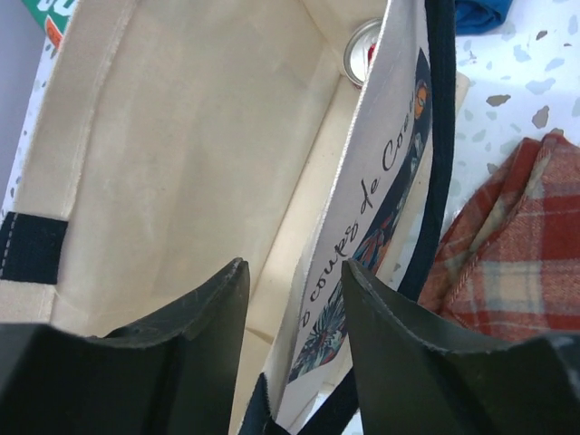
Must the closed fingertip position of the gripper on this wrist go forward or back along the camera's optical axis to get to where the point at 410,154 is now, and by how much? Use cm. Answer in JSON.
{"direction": "forward", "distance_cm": 6.4}

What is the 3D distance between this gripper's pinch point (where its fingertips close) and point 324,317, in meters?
0.089

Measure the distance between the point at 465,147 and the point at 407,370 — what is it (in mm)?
326

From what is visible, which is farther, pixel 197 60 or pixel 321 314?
pixel 197 60

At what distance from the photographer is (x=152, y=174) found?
25.0cm

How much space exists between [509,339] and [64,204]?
0.336 meters

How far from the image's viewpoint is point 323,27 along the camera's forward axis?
1.027 ft

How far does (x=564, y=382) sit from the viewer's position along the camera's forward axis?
0.031 m

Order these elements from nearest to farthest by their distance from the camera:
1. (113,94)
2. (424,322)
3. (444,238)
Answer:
(424,322), (113,94), (444,238)

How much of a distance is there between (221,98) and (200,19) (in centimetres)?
5.7

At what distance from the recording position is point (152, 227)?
261mm

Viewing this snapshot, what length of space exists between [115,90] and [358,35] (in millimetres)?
166

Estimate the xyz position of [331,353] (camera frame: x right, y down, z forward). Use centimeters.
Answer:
(2.7, 10.5, 28.5)

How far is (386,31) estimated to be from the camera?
11.5 cm

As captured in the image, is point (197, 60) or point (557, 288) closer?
point (197, 60)

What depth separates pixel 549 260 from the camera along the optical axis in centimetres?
27.0

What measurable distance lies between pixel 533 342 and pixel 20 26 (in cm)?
85.7

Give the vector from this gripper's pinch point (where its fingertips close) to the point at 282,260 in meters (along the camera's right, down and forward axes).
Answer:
(-0.015, 0.024, 0.253)

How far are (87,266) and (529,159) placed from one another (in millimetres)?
334

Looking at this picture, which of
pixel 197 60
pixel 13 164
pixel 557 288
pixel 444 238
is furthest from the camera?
pixel 13 164

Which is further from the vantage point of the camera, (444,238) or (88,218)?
(444,238)

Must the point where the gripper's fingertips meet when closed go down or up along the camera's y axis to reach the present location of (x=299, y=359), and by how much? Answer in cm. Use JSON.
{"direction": "down", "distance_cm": 6.8}

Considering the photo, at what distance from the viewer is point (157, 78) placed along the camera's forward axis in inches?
8.90

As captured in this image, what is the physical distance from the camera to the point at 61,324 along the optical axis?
0.214 meters

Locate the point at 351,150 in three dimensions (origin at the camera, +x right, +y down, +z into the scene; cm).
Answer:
(2.0, -2.7, 13.5)

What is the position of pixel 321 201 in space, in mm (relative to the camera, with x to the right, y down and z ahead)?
(26, -23, 392)

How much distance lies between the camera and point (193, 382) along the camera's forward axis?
7.4 centimetres
